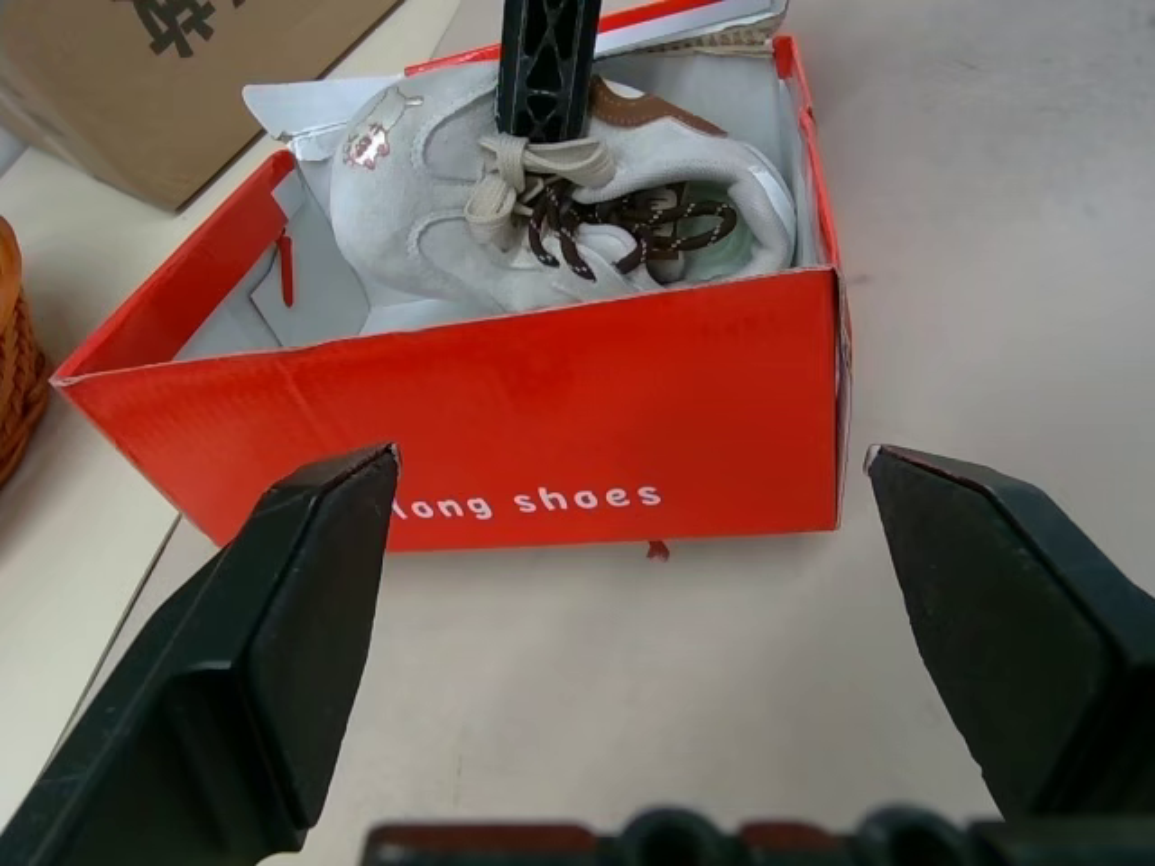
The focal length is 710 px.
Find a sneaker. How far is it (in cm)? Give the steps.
Position in the image: (459, 211)
Endpoints: (331, 187), (787, 187)
Size in the image = 787 − 331 = 456 px
Real size ≈ 13.8 cm
Depth = focal length × real size / size in the image = 710 × 13.8 / 456 = 21.5 cm
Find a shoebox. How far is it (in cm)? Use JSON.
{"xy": [679, 414], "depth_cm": 15.1}
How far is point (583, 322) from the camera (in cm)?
13.8
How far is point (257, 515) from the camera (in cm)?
7.3
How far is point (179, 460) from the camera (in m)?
0.194
